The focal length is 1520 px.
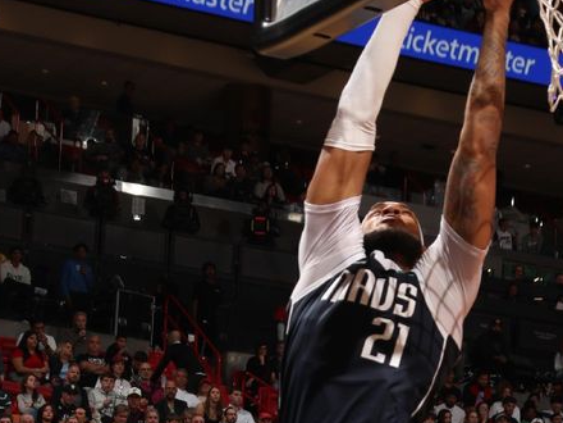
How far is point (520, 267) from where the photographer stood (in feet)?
69.6

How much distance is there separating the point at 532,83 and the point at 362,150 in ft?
60.9

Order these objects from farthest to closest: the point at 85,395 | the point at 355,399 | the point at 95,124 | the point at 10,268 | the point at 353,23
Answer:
the point at 95,124 → the point at 10,268 → the point at 85,395 → the point at 353,23 → the point at 355,399

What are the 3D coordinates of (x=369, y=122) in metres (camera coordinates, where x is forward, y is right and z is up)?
(4.19, 0.24, 0.25)

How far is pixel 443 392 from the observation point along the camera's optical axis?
18150 millimetres

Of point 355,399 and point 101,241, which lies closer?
point 355,399

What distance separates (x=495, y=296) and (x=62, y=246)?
5909 millimetres

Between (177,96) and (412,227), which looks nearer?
(412,227)

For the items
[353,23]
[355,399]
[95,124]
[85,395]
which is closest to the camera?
[355,399]

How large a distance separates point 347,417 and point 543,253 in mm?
18408

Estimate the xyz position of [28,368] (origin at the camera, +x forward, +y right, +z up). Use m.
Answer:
(15.32, -2.52, -1.57)

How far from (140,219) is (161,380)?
3.57 metres

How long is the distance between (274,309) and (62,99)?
6.41 m

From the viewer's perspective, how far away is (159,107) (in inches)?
947

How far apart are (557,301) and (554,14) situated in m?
16.2

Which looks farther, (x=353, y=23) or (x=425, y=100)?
(x=425, y=100)

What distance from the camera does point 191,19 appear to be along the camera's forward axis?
21025 millimetres

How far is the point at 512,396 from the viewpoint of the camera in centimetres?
1794

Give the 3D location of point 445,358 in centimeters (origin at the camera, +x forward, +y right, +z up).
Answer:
(414, 45, -40)

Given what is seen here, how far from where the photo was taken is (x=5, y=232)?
1813 cm

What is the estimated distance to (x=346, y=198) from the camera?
4128 mm

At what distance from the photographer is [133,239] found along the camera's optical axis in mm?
19000

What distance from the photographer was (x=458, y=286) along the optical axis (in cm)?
417
